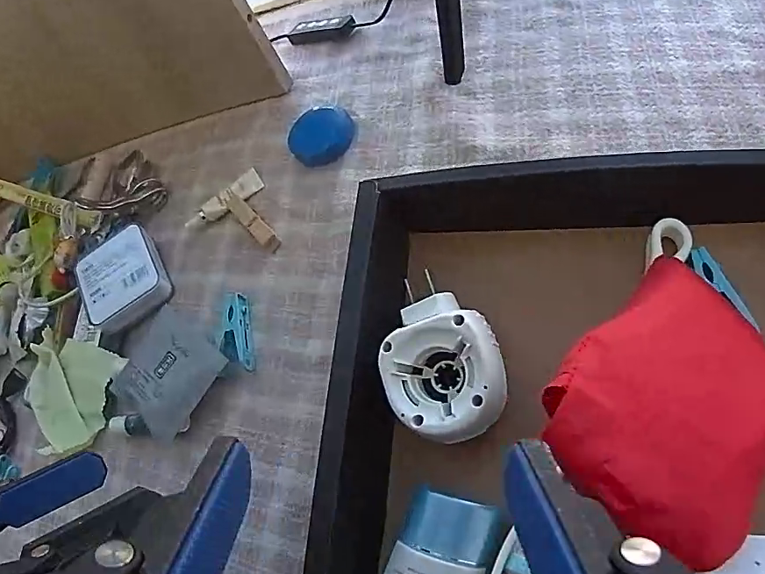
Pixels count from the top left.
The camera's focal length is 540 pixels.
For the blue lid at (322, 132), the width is 1.9 inches.
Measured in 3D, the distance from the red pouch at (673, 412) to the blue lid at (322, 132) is 11.5 inches.
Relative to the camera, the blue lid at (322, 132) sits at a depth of 14.5 inches.
